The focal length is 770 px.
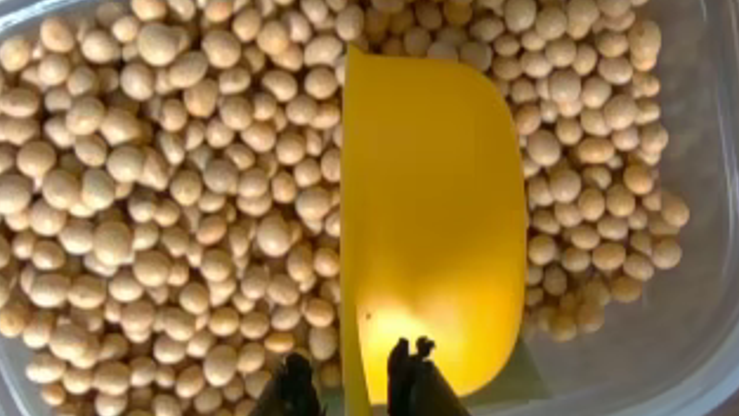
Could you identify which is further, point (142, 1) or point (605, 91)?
point (605, 91)

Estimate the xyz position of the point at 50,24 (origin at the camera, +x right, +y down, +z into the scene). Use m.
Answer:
(-0.056, -0.032, 0.131)

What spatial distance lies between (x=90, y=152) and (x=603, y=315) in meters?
0.11

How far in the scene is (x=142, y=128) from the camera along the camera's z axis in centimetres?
14.4

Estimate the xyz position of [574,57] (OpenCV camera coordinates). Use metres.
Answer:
(0.041, -0.030, 0.155)

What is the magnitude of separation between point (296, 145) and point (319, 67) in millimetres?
16

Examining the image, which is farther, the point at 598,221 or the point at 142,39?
the point at 598,221

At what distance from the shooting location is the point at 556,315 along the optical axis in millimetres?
171

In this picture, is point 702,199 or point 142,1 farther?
point 702,199

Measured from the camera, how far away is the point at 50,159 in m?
0.14

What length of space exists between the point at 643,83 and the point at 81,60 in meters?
0.11

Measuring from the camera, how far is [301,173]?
0.16 meters

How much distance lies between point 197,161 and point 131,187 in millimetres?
14

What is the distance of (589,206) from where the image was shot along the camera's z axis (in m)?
0.17

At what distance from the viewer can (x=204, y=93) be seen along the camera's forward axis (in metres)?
0.14

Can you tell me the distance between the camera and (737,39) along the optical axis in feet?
0.43

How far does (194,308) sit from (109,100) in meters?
0.05

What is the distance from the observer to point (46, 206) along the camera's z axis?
14.0 cm

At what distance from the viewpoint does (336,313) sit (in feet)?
0.54

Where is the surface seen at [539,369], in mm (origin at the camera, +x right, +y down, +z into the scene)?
(35, 34, 165)
